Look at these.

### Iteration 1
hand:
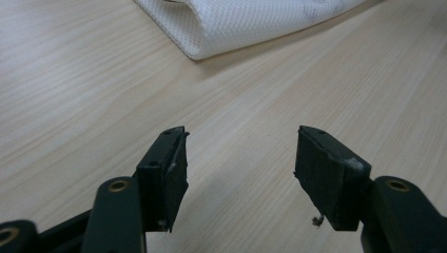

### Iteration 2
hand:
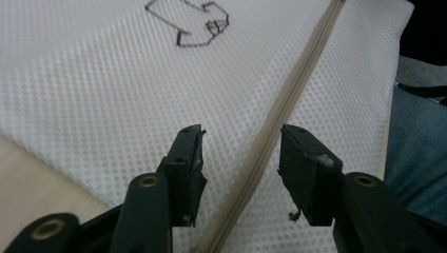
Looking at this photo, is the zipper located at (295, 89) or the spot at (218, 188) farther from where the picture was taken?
The zipper located at (295, 89)
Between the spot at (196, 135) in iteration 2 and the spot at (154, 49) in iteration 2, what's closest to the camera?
The spot at (196, 135) in iteration 2
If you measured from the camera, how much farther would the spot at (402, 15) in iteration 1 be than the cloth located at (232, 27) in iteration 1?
3.1 inches
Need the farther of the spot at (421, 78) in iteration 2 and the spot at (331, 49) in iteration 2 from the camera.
The spot at (421, 78) in iteration 2
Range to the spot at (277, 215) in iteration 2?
4.3 inches
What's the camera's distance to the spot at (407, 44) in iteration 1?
9.2 inches
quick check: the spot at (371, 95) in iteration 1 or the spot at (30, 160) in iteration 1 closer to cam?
The spot at (30, 160) in iteration 1
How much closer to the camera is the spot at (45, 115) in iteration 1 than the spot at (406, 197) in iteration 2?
2.6 inches
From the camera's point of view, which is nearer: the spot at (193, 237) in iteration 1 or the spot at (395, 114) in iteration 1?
The spot at (193, 237) in iteration 1
